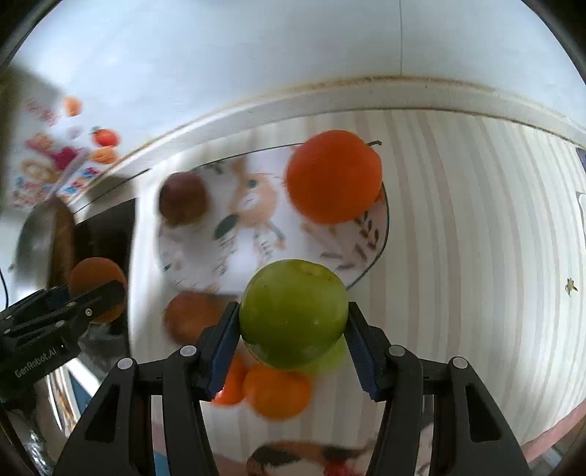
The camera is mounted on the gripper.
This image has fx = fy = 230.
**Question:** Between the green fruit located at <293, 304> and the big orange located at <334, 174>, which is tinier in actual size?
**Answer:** the green fruit

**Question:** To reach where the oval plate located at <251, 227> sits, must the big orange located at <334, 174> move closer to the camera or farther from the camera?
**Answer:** farther

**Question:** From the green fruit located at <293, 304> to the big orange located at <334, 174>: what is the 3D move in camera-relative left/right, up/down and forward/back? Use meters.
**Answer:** right 0.031 m; up 0.077 m; forward 0.071 m

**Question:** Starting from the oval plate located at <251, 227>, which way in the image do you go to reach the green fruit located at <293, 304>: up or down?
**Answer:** down

